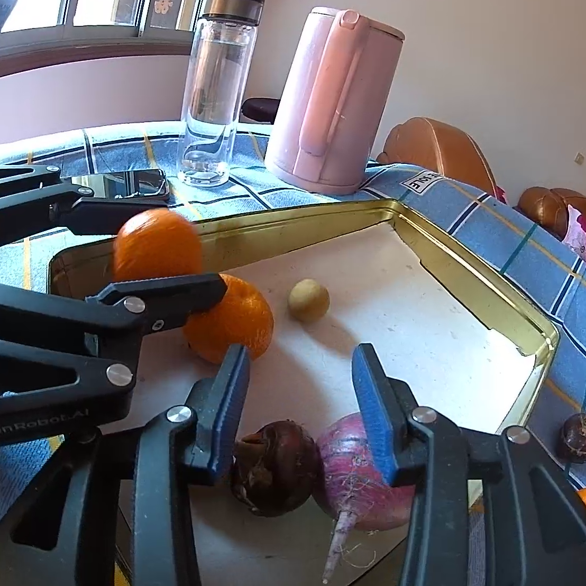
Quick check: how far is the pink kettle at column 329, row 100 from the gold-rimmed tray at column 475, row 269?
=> I get 20.5 cm.
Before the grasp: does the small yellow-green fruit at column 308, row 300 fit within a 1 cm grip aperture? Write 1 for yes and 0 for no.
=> 0
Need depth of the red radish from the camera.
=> About 9.3 cm.
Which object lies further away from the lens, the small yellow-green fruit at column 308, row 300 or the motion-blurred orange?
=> I'd go with the small yellow-green fruit.
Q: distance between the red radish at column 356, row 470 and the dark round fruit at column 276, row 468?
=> My estimate is 2.7 cm.
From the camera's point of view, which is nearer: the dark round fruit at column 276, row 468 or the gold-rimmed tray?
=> I'd say the dark round fruit.
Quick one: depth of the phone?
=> Roughly 28.9 cm from the viewpoint.
